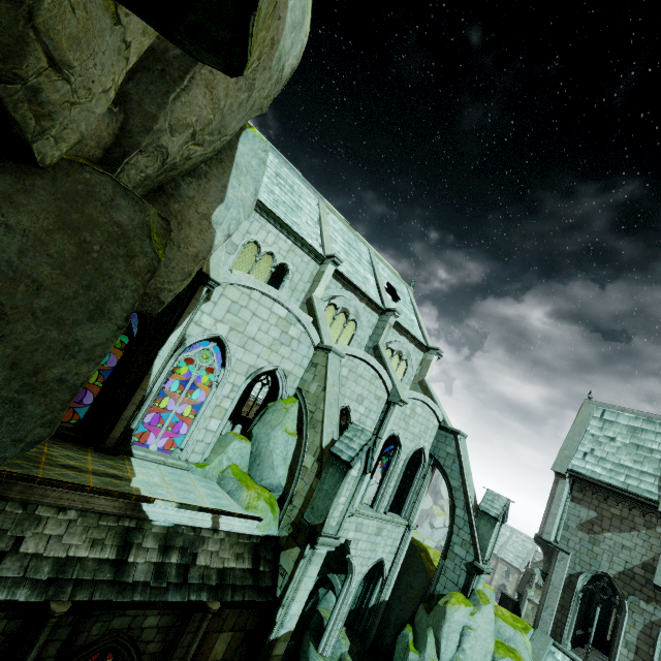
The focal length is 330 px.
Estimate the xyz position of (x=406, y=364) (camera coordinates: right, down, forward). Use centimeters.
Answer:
(563, 249, 2452)

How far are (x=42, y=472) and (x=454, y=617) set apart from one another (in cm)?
1763

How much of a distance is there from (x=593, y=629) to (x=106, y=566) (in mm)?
22892

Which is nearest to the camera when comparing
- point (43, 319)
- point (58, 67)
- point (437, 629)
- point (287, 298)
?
point (58, 67)

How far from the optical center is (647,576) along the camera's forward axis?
16406 millimetres

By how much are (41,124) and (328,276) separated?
15.4 metres

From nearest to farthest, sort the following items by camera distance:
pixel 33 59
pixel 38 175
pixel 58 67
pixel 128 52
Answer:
pixel 33 59, pixel 58 67, pixel 128 52, pixel 38 175

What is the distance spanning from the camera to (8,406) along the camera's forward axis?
13.8 feet

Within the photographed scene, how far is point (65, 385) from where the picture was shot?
473 cm

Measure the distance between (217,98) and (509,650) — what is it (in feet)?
79.9

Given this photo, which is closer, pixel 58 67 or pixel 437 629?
pixel 58 67

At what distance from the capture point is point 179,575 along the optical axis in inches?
338

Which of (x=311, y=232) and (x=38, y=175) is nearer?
(x=38, y=175)

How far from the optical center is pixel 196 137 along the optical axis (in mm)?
5988

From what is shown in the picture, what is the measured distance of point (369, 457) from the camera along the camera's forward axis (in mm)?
10797

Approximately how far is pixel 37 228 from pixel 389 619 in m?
24.4

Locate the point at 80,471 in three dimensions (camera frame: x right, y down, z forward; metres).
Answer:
(-6.39, 3.60, 8.44)

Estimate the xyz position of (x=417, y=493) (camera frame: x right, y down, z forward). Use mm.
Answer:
(5455, 10167, 20656)

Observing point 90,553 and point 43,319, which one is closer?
point 43,319

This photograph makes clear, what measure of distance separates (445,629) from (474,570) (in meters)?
2.99

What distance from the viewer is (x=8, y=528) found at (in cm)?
679

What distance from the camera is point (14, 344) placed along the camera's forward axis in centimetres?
396

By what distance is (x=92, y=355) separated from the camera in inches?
193
